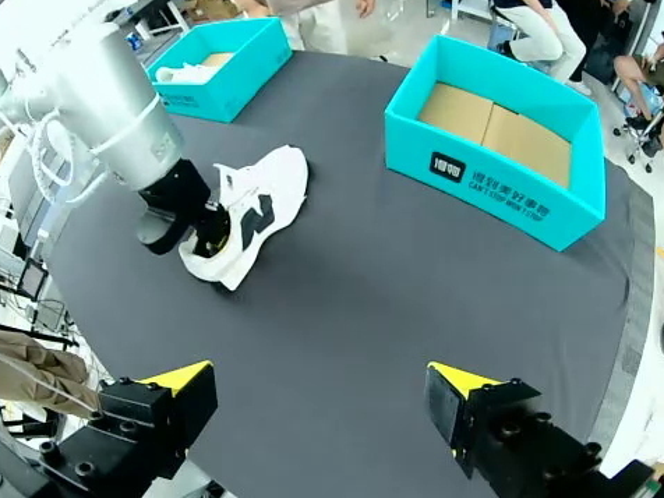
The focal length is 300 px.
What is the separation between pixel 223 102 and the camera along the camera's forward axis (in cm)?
59.4

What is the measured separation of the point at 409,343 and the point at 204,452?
410 millimetres

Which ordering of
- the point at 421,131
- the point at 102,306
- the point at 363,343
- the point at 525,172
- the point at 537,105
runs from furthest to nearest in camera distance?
the point at 102,306, the point at 537,105, the point at 363,343, the point at 421,131, the point at 525,172

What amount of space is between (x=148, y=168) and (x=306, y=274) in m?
0.30

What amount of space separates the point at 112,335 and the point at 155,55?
133.4cm

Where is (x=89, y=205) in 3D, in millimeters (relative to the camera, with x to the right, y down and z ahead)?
(-749, -145, 677)

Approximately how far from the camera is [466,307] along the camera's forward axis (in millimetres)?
417

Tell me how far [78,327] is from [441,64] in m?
1.10

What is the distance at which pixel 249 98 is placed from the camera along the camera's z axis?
66.0cm

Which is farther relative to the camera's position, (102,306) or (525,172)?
(102,306)

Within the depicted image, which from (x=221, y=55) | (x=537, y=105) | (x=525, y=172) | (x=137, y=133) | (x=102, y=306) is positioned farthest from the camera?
(x=221, y=55)

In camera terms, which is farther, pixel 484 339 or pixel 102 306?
pixel 102 306

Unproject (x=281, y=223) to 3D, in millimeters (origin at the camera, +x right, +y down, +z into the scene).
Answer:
(-87, -44, 500)

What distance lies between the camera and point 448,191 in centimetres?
48.0

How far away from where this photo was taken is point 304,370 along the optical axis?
426 mm

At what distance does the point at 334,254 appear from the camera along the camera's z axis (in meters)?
0.48

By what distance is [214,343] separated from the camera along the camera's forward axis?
465 mm

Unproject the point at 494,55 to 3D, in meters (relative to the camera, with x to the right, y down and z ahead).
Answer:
(0.329, -0.393, 0.428)

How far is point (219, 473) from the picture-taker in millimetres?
378

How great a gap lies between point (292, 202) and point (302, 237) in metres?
0.06

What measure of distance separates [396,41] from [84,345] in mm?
3186

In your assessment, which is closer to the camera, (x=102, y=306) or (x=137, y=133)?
(x=137, y=133)

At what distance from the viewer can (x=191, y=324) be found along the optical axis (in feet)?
1.59
